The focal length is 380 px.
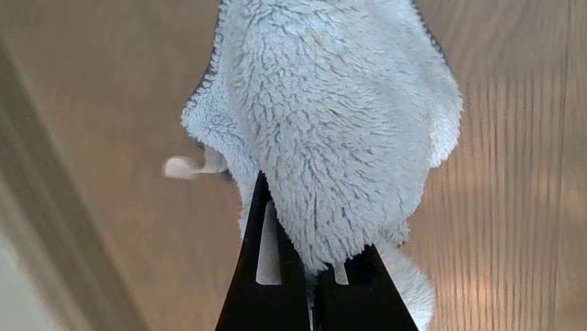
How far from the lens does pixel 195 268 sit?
0.329 metres

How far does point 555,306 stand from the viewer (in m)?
0.303

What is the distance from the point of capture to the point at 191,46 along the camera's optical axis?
25.0 centimetres

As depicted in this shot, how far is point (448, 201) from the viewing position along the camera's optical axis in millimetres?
280

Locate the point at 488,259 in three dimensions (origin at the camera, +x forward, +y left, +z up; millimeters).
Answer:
(294, -145, -71)

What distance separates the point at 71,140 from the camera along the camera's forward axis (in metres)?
0.288

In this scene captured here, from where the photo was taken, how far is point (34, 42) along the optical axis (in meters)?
0.259

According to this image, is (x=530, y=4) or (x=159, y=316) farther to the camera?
(x=159, y=316)

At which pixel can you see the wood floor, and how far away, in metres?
[536,175], 0.267 metres

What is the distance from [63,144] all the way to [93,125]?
3.4cm

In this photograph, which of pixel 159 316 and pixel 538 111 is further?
pixel 159 316

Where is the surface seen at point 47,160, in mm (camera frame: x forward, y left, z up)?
(293, 198, 5)

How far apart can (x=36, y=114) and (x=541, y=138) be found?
0.355 meters

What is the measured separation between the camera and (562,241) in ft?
0.927

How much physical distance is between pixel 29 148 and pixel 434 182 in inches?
12.05

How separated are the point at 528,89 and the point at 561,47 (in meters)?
0.027

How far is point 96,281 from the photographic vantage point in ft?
1.091
